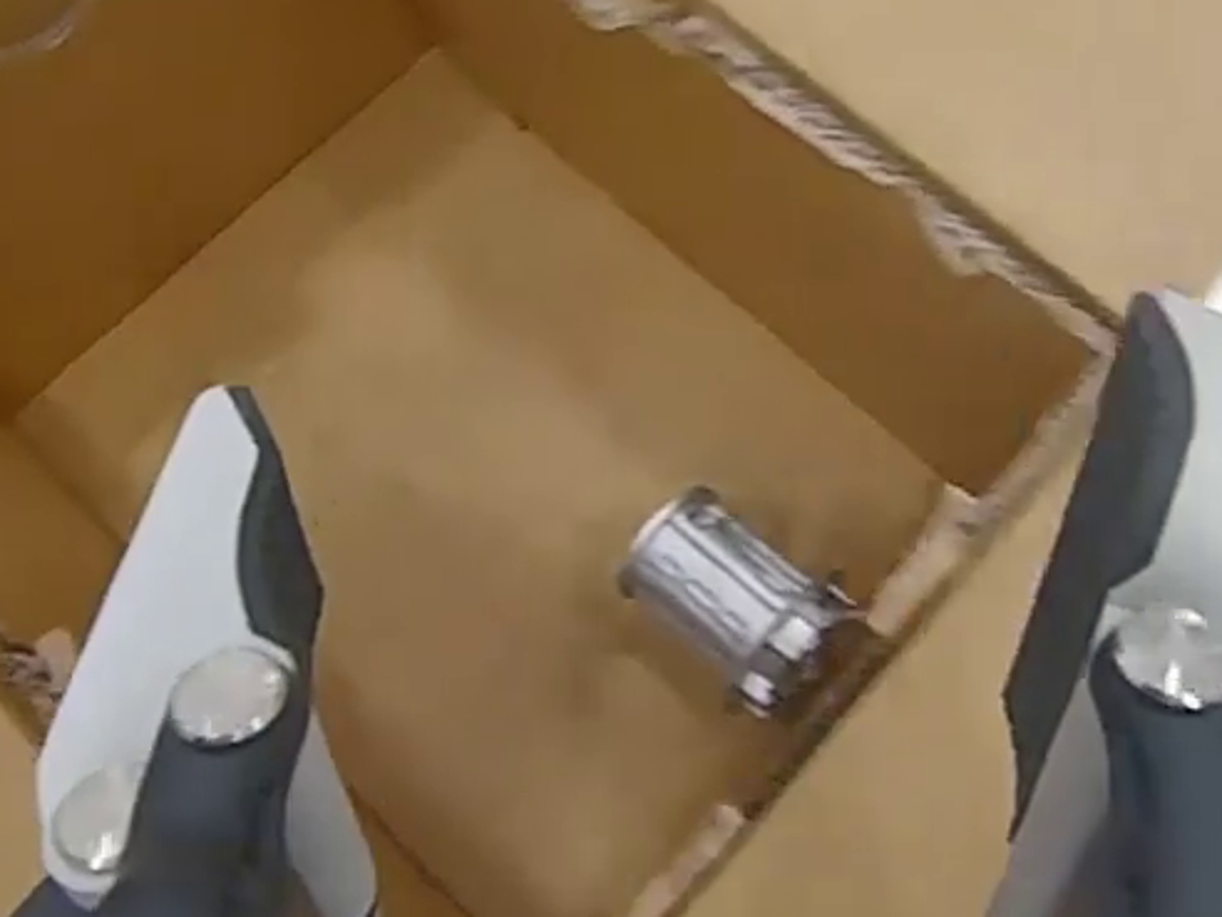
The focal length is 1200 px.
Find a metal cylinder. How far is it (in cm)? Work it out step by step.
Pixel: (696, 562)
Edge pixels: (654, 518), (816, 672)
Size in the image = √((816 - 654)² + (672 - 518)²) = 224 px
Actual size ≈ 6.8 cm
Depth = focal length × actual size / size in the image = 1200 × 6.8 / 224 = 36.4 cm
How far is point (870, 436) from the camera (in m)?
0.43
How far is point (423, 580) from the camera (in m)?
0.42
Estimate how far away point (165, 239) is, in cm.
43.9
